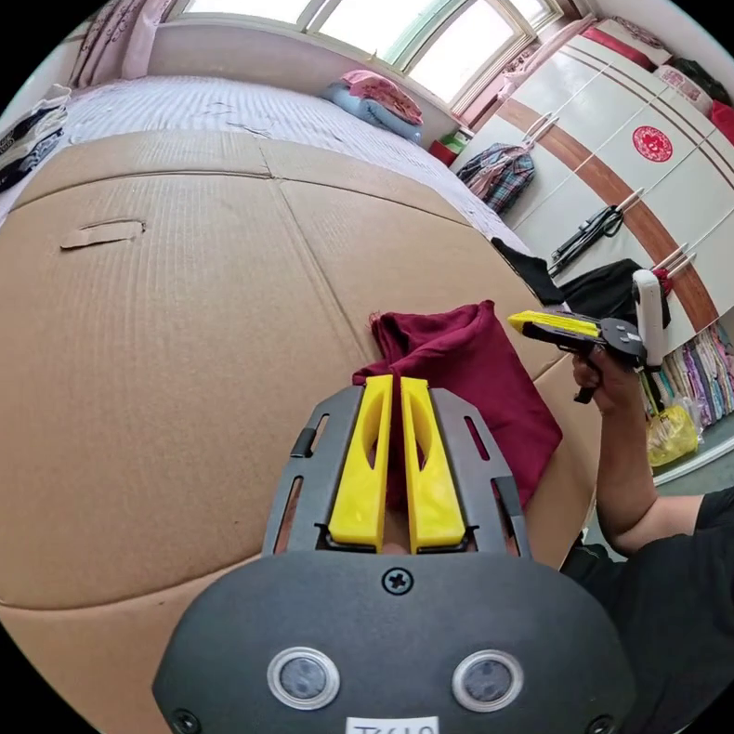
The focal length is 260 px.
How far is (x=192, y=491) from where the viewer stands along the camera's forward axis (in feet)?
0.532

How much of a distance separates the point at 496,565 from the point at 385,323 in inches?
11.39

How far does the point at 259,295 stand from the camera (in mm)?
287

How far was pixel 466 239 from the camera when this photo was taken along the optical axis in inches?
30.46

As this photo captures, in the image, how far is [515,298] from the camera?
2.230 feet

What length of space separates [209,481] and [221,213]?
374 millimetres

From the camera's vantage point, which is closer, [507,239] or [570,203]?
[507,239]

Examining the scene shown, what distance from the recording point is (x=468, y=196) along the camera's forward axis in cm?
145.6

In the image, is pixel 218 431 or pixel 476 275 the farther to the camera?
pixel 476 275

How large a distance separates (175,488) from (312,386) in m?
0.155

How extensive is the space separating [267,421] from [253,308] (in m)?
0.131

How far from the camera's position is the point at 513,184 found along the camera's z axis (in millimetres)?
1890

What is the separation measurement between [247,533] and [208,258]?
0.993 feet

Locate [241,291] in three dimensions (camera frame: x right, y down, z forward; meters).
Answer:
(-0.145, -0.087, 0.279)

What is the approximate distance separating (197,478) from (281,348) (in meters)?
0.148

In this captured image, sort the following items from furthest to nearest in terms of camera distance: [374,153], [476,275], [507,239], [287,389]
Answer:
[507,239]
[374,153]
[476,275]
[287,389]

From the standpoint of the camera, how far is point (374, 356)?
1.037 ft

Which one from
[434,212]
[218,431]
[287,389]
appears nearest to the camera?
[218,431]

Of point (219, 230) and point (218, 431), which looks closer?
point (218, 431)

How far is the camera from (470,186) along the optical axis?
2124mm

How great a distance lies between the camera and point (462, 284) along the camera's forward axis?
0.547 meters

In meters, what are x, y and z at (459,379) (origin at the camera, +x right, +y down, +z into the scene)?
(0.117, 0.015, 0.318)

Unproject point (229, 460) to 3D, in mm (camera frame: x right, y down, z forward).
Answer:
(-112, 73, 189)
